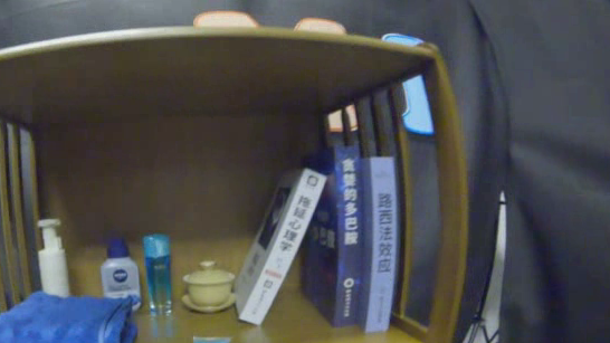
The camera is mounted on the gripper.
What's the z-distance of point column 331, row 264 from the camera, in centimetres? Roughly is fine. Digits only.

49

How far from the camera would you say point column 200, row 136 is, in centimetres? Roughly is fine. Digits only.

63

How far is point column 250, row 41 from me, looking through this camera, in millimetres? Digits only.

339

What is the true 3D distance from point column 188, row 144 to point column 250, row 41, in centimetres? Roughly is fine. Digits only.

34

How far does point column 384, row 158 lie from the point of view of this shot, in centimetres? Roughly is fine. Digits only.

46

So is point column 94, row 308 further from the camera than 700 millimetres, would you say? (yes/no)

no

